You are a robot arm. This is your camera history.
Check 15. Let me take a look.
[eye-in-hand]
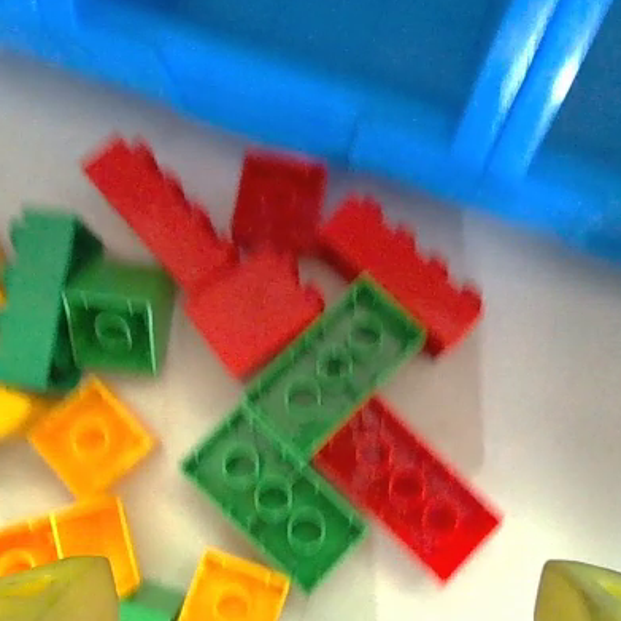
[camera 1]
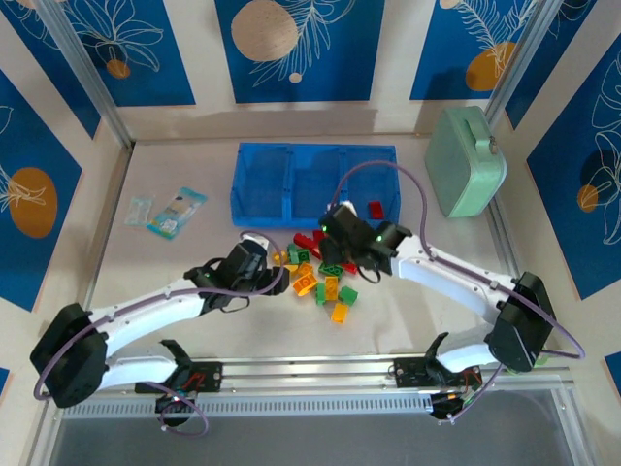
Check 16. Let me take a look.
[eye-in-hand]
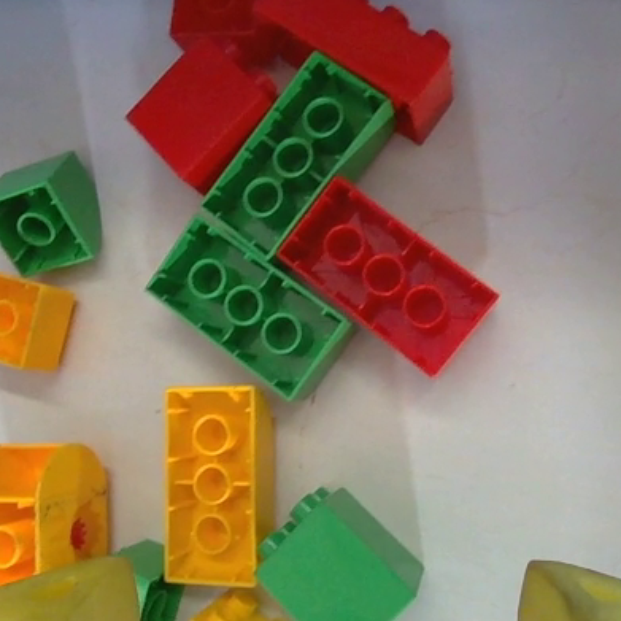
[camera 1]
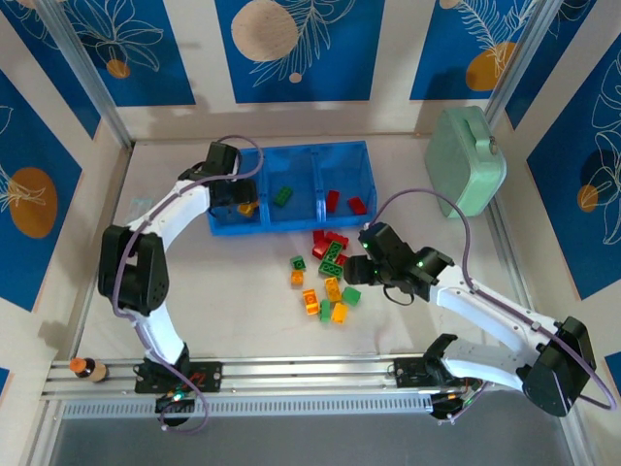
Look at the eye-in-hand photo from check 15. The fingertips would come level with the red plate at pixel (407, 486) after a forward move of 0.109 metres.
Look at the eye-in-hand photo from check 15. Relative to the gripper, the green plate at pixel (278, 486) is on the left.
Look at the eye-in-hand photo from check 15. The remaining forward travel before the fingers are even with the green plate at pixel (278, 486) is 0.108 metres.
